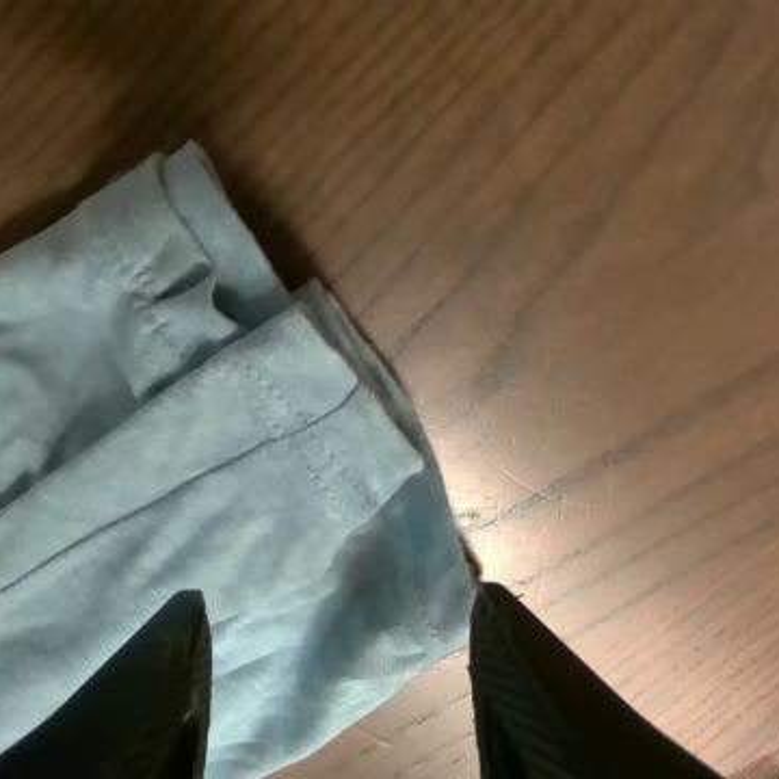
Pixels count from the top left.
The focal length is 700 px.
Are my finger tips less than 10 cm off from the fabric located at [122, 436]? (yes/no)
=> Yes.
